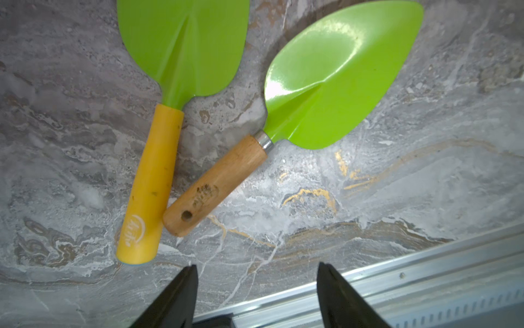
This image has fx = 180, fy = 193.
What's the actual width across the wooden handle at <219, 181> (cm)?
About 2.0 cm

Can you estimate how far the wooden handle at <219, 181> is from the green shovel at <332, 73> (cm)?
About 9.9 cm

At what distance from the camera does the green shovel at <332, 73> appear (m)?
About 0.120 m

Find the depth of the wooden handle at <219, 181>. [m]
About 0.118 m

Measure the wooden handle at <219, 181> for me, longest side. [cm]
About 7.9 cm

